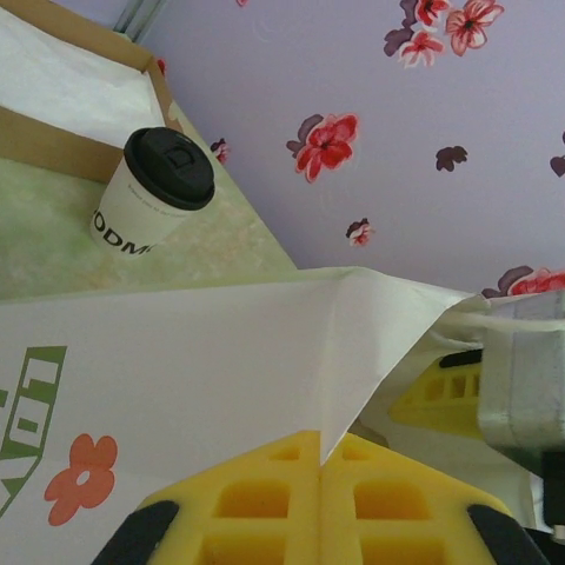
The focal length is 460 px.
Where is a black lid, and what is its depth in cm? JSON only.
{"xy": [157, 188], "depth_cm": 39.2}
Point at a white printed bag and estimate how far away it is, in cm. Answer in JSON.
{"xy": [174, 365], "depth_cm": 15.2}
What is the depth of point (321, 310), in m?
0.127
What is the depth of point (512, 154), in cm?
58.2
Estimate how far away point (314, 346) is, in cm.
12.4
